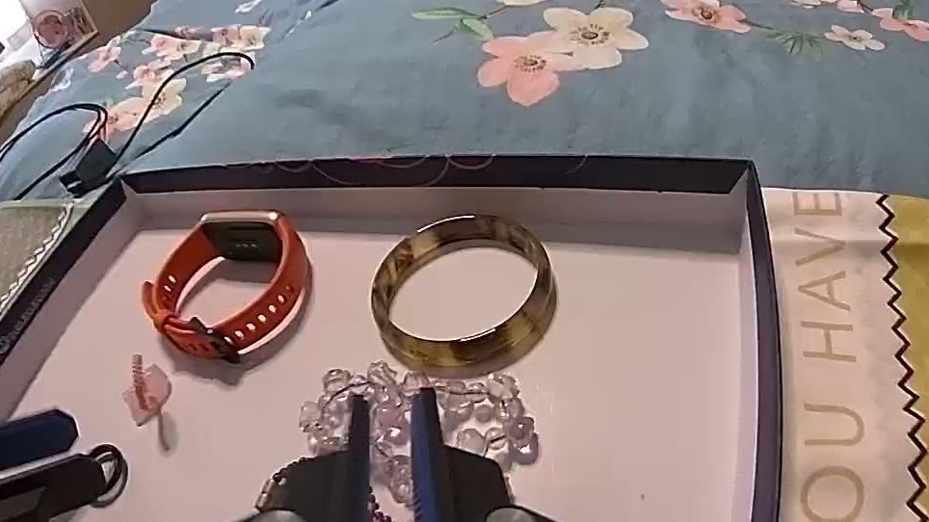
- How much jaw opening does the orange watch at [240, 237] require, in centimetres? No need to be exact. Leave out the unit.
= 7
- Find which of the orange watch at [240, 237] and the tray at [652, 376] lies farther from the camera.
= orange watch
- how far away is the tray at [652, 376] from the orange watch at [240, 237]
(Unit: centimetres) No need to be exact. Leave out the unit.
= 16
